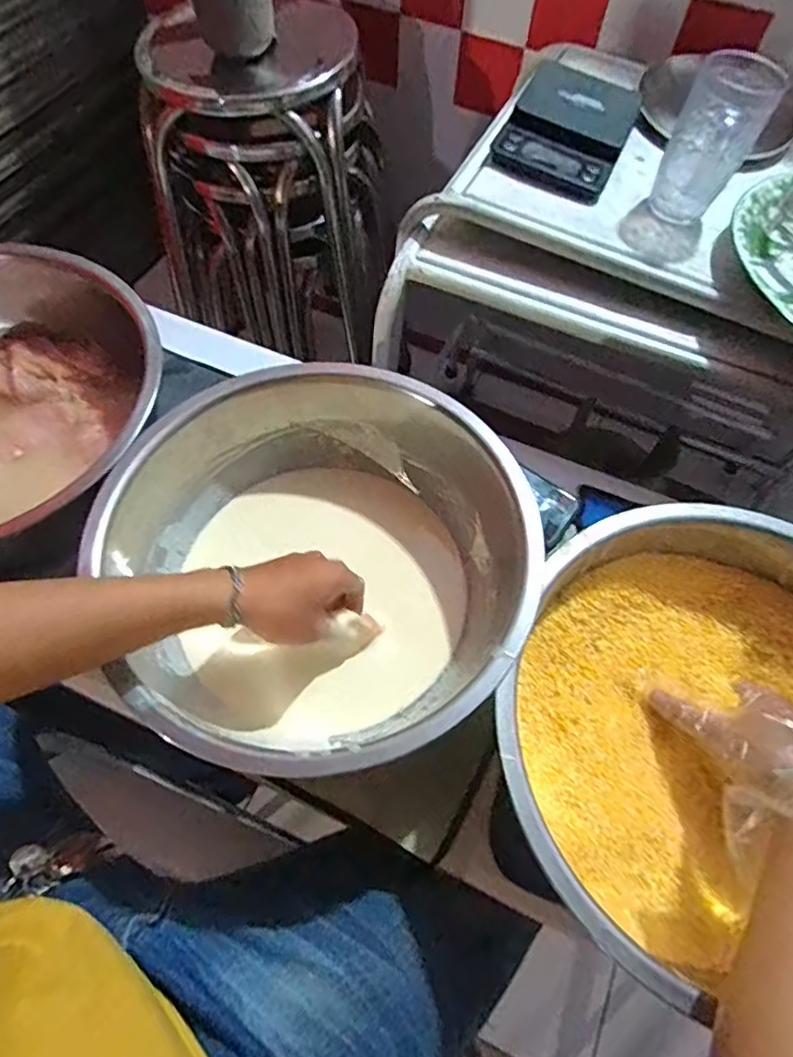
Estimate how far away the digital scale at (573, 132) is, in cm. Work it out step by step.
Endpoints: (589, 74), (538, 187)
True span ≈ 13.6 cm
Apparent span = √((589 − 538)² + (187 − 74)²) = 124 px
Focal length ≈ 600 px
Depth = focal length × true span ÷ apparent span = 600 × 13.6 ÷ 124 = 65.8 cm
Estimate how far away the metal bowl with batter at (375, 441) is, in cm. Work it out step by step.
Endpoints: (77, 569), (545, 569)
True span ≈ 41.9 cm
Apparent span = 545 − 77 = 468 px
Depth = focal length × true span ÷ apparent span = 600 × 41.9 ÷ 468 = 53.7 cm
